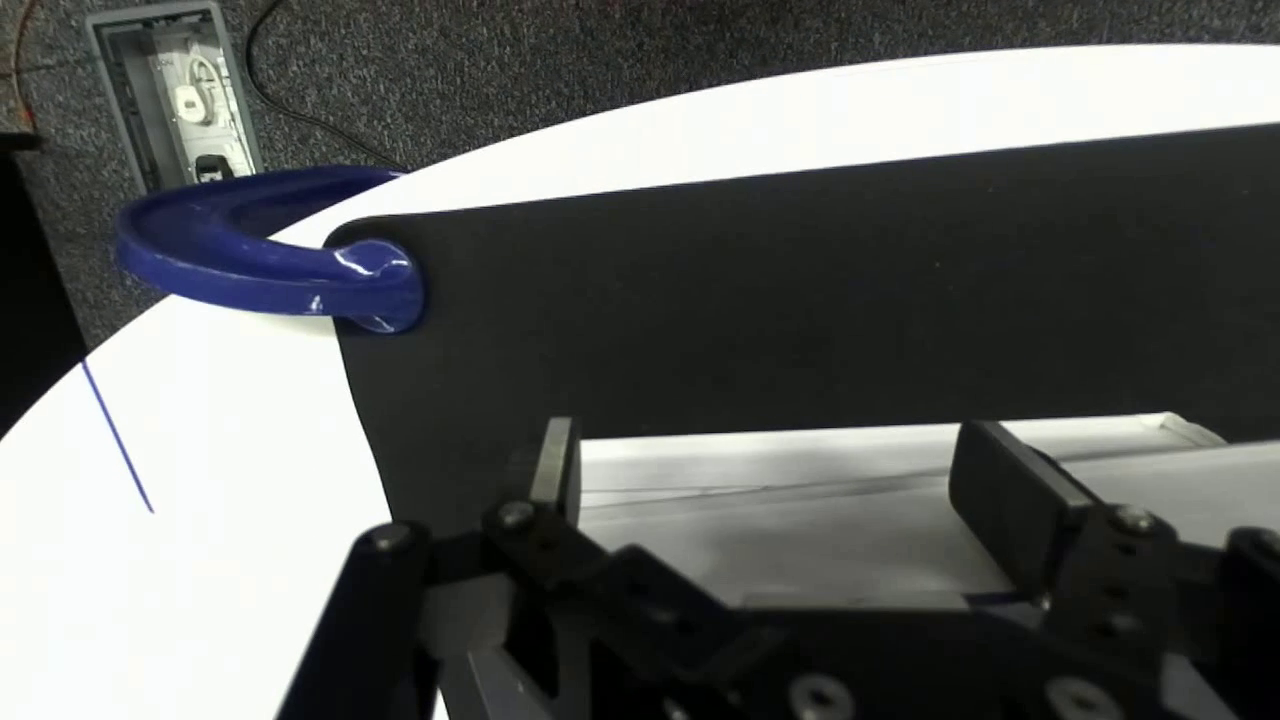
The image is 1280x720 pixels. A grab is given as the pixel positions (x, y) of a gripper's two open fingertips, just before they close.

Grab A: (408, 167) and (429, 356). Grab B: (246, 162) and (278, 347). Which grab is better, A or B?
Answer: B

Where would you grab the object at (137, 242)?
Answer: [[249, 173], [289, 343]]

